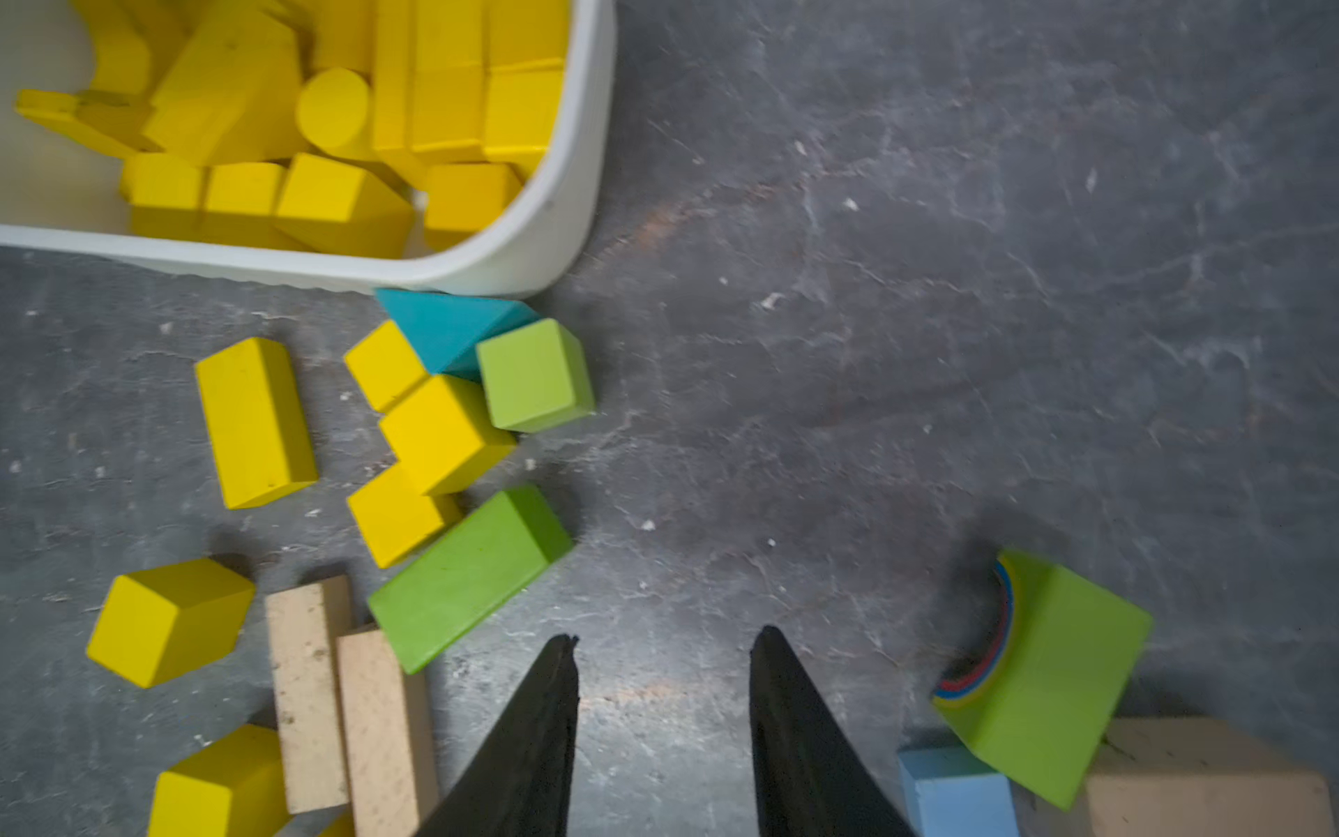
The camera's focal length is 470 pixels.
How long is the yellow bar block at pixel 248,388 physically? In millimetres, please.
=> My estimate is 63 millimetres.
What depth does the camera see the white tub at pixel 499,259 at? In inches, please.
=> Around 5.6 inches.
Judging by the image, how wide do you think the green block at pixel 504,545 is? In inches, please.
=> About 1.2 inches across.
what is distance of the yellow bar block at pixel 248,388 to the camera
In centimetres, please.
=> Maybe 19.2 centimetres.
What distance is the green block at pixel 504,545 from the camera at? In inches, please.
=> I'd estimate 6.2 inches.
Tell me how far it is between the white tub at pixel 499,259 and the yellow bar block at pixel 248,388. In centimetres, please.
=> About 13.4 centimetres apart.
